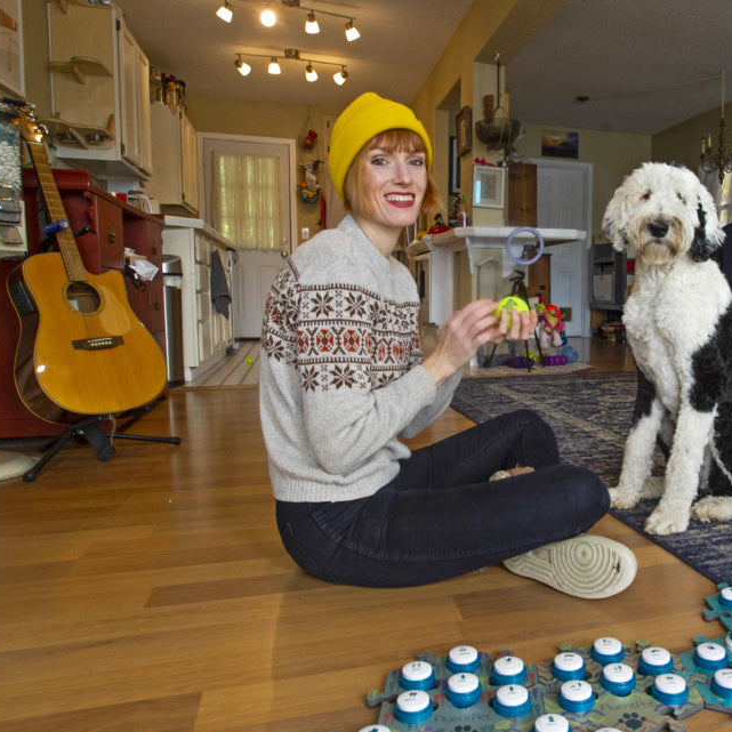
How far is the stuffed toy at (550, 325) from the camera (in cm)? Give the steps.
Opposite edges: (549, 303), (552, 347)
Actual size ≈ 25.8 cm
Size in the image = √((552 − 549)² + (347 − 303)²) = 44 px
Focal length ≈ 580 px
Depth = focal length × actual size / size in the image = 580 × 25.8 / 44 = 340.1 cm
